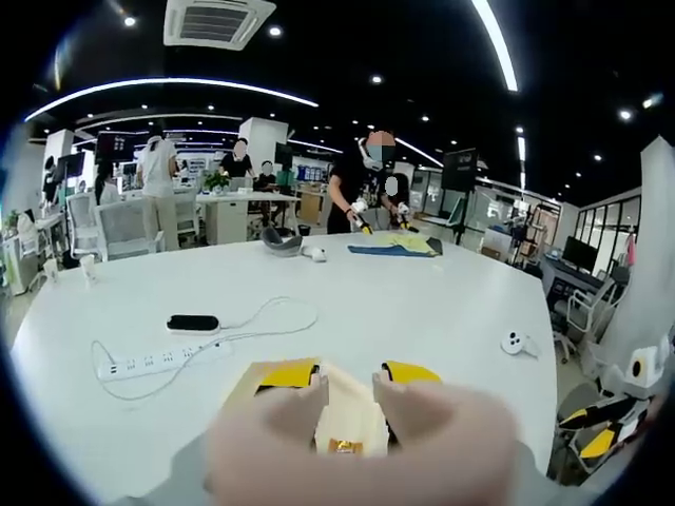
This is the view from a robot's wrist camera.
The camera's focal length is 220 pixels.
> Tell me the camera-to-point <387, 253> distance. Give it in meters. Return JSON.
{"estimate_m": 1.05}
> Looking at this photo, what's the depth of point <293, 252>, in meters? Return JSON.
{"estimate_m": 0.83}
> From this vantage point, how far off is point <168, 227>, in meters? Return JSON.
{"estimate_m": 1.61}
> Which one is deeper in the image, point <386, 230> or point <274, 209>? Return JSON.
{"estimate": "point <274, 209>"}
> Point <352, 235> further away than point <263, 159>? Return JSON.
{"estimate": false}
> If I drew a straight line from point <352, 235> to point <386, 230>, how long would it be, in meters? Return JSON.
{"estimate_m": 0.48}
